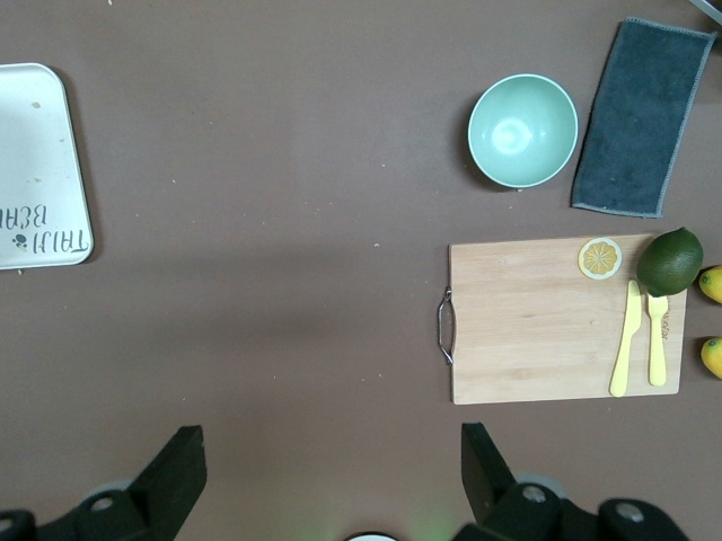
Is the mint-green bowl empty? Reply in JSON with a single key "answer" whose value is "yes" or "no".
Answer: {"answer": "yes"}
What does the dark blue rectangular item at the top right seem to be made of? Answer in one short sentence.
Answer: It seems to be made of fabric.
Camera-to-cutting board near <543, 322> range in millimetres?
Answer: about 614 millimeters
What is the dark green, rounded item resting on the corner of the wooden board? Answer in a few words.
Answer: An avocado
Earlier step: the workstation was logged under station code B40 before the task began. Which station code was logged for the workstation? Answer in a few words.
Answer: Station code B40
